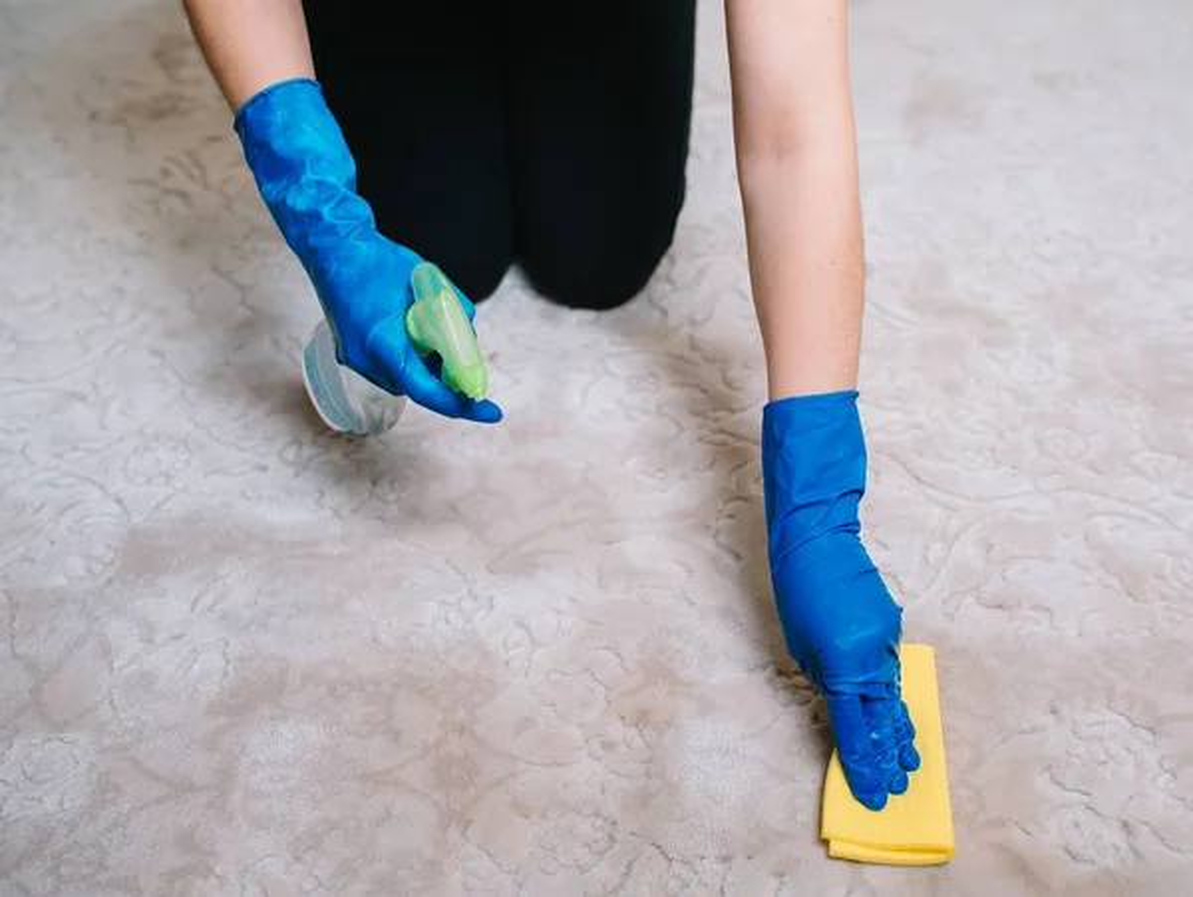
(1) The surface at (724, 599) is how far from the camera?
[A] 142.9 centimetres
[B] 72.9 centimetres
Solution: A
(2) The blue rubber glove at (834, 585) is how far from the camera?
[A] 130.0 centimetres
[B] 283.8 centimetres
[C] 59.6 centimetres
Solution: A
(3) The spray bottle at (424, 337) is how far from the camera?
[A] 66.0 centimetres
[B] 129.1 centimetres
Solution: B
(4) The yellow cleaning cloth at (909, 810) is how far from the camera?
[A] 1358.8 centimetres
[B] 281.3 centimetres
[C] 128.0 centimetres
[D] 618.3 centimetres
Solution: C
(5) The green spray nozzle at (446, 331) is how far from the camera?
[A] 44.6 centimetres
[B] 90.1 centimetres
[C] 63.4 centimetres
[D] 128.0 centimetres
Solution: D
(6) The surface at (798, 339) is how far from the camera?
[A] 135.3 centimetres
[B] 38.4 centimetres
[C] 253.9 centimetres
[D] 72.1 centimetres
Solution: A
